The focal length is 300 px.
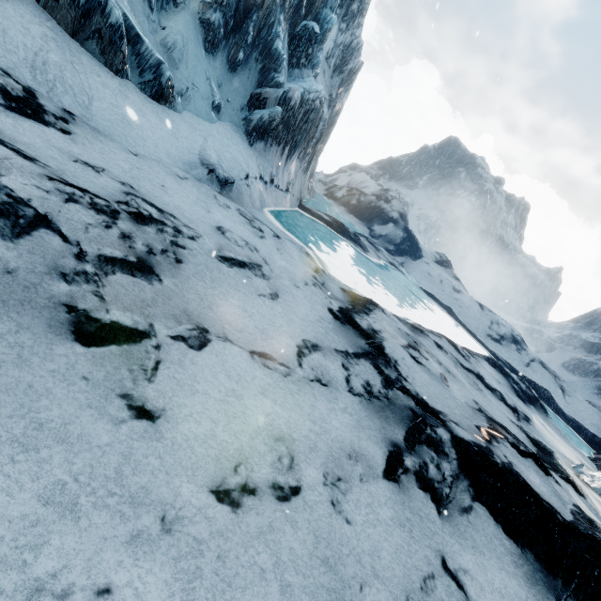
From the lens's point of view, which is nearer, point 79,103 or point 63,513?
point 63,513

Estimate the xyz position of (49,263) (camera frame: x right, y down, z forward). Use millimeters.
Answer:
(-2699, -399, 3229)

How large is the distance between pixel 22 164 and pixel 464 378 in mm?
12289

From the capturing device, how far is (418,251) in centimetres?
3884

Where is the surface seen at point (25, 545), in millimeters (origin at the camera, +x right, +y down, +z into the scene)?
(-1703, 1517, 1863)

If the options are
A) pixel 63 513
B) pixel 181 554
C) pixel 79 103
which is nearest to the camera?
pixel 63 513

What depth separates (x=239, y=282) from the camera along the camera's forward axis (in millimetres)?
6066

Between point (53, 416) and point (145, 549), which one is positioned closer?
point (145, 549)

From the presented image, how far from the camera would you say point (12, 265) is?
117 inches

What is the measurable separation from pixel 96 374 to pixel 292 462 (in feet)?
7.50

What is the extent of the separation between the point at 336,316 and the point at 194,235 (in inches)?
157

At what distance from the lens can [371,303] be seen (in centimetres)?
1066

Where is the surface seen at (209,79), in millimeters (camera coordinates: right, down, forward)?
(-3569, -8711, 11836)

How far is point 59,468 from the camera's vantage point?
2227 millimetres

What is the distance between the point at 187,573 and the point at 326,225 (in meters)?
21.8

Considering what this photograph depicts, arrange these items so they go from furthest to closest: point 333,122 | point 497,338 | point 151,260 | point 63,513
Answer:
point 497,338
point 333,122
point 151,260
point 63,513

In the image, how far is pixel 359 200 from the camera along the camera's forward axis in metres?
41.8

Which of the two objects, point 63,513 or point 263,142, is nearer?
point 63,513

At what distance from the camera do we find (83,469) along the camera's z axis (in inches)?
90.7

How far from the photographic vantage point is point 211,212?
7953 millimetres

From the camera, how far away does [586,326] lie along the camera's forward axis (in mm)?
72750

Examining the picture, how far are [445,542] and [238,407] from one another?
127 inches

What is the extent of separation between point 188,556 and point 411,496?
125 inches
